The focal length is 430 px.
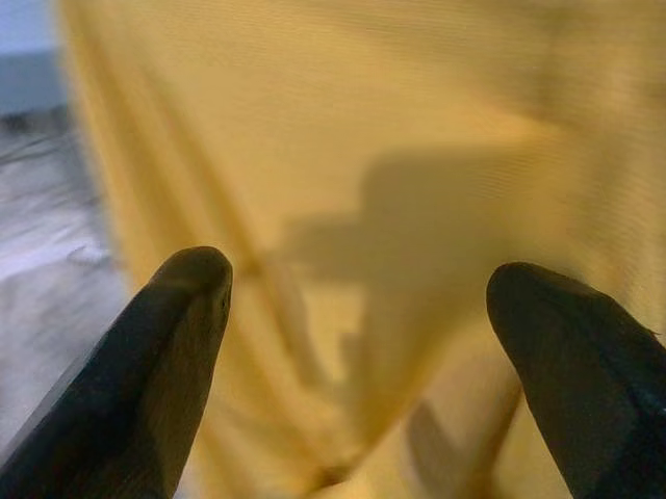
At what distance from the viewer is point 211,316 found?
85 millimetres

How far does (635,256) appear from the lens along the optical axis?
82 mm

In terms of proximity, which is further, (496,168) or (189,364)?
(496,168)

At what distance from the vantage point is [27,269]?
1.047 metres

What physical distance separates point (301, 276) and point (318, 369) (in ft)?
0.157

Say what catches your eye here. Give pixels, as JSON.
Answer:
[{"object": "yellow cloth", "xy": [364, 134]}]

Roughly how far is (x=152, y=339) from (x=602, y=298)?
77 millimetres

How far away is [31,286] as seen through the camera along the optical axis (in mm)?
1015

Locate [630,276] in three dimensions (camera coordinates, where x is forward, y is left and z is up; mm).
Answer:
(84, -58, -6)

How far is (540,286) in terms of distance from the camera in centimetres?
8.4

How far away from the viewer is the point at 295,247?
0.167m

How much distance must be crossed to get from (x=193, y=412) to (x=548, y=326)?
2.67 inches

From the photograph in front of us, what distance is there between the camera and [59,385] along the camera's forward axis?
61 millimetres

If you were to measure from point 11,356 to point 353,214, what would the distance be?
105.4 centimetres

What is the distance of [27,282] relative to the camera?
1022 mm

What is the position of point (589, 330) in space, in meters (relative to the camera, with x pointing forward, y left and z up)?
(0.070, -0.041, -0.014)

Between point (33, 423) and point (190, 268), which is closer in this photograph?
point (33, 423)

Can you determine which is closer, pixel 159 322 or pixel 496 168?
pixel 159 322
